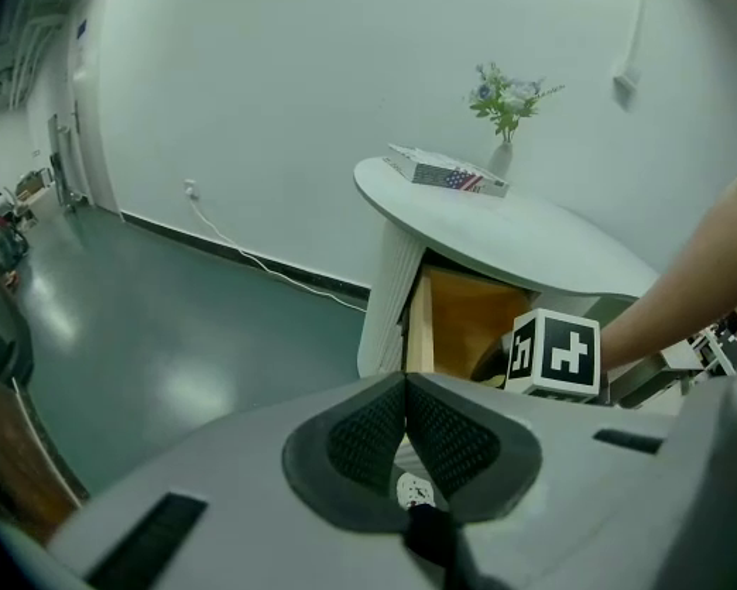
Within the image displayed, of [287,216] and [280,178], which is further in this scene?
[287,216]

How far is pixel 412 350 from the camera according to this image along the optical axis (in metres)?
0.305

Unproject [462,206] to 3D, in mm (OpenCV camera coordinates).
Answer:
(141, -134, 286)

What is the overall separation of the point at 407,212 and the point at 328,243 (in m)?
0.741

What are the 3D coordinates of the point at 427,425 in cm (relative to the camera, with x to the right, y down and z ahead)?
(2.5, 6.1, 9.0)

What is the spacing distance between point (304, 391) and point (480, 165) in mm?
1024

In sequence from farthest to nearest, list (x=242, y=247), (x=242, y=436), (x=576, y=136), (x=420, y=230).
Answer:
1. (x=242, y=247)
2. (x=576, y=136)
3. (x=420, y=230)
4. (x=242, y=436)

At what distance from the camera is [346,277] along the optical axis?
1.036m

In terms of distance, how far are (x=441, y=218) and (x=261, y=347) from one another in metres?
0.873

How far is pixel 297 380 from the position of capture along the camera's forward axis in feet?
2.627

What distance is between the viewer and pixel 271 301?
3.312 ft

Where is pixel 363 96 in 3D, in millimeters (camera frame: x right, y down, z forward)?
(-36, -618, 508)

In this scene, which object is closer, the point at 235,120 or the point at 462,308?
the point at 462,308

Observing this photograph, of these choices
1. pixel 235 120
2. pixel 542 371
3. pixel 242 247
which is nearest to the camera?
pixel 542 371

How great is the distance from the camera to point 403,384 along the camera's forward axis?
0.337 feet

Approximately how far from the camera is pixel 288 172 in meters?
0.736

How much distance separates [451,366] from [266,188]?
3.040 feet

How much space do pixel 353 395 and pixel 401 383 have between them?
2.8cm

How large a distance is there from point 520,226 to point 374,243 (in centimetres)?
64.2

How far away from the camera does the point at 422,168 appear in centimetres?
30.5

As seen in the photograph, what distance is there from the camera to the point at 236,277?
3.485 feet

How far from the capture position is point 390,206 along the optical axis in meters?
0.233
